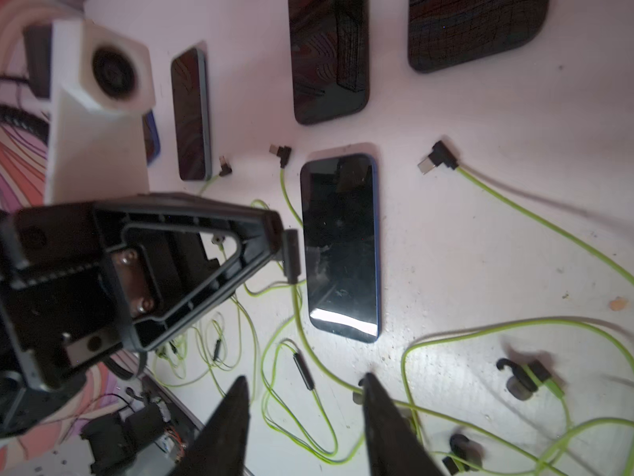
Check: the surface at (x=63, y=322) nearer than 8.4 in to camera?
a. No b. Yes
b.
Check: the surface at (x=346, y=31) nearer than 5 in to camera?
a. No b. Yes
a.
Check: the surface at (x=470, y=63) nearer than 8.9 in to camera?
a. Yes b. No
a.
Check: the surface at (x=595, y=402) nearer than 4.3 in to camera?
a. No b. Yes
a.
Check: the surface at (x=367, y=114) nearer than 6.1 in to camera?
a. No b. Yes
a.
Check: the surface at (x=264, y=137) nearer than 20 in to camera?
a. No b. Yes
b.
